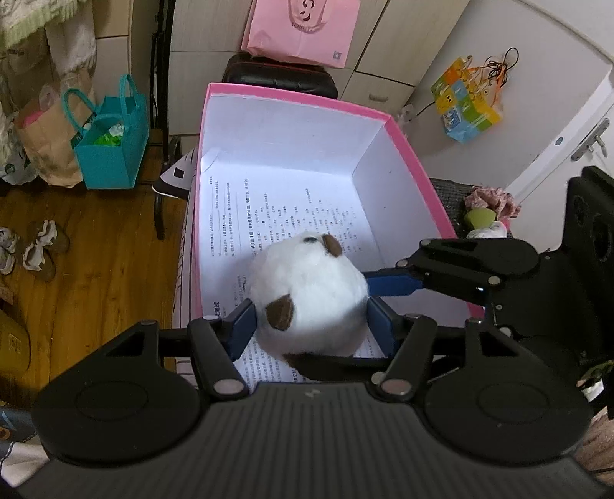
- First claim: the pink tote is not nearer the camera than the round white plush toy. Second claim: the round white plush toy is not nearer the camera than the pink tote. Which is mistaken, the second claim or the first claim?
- The second claim
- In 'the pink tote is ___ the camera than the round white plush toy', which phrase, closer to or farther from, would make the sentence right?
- Farther from
